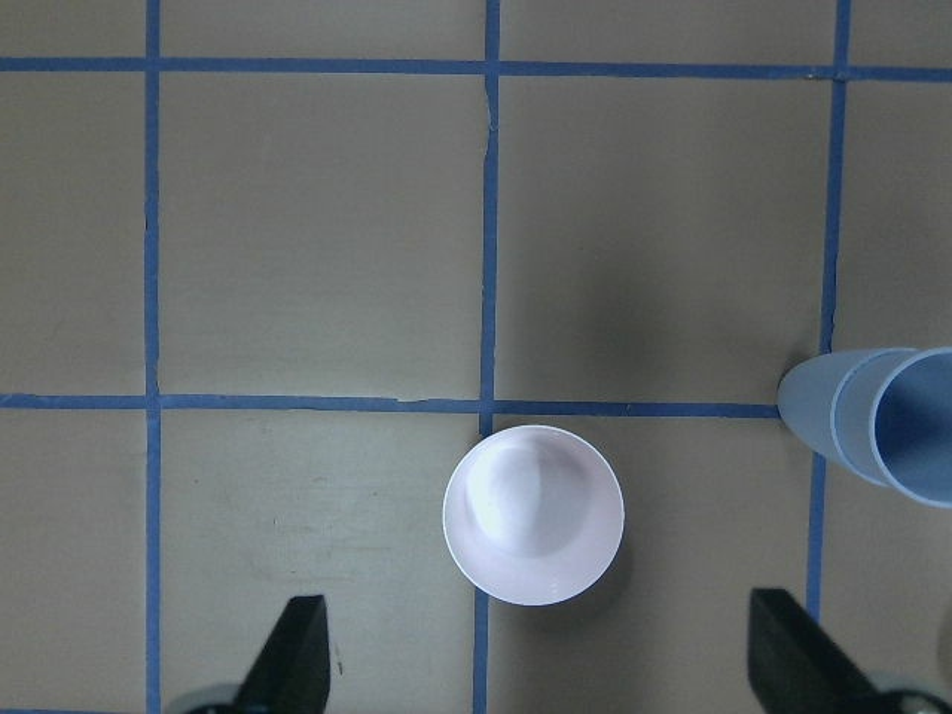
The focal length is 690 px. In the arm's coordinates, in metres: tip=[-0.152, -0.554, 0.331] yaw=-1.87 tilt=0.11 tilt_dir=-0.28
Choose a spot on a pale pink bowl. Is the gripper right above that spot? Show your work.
Pale pink bowl: pixel (533, 515)
Where the gripper would land: (503, 444)
Error right in the image ≈ 0.019 m
Error up in the image ≈ -0.053 m
Image right, in the arm's axes = (cos(yaw), sin(yaw)) = (cos(-1.87), sin(-1.87)) = (-0.295, -0.956)
Image up, in the arm's axes = (-sin(yaw), cos(yaw)) = (0.956, -0.295)
Move = error right × image right + error up × image up = 0.019 × (-0.295, -0.956) + (-0.053) × (0.956, -0.295) = (-0.056, -0.003) m
Goal = tip + move = (-0.152, -0.554) + (-0.056, -0.003) = (-0.208, -0.557) m
Length of the move = √((-0.056)² + (-0.003)²) = 0.056 m
Lined up (within 0.02 m)? 0.056 ≥ 0.02, so no
